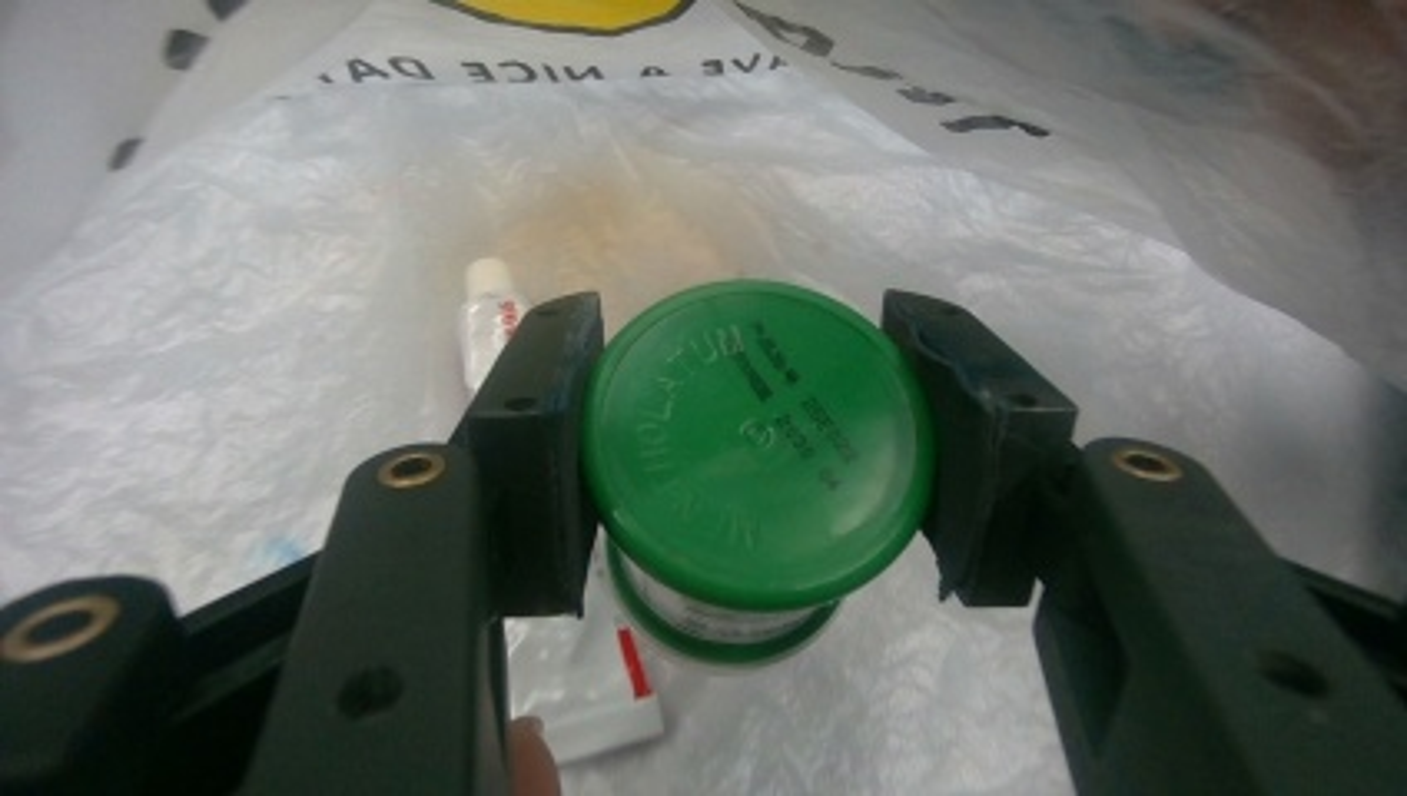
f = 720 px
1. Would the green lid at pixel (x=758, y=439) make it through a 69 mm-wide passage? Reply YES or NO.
YES
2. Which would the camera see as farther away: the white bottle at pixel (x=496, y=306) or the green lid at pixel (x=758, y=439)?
The white bottle
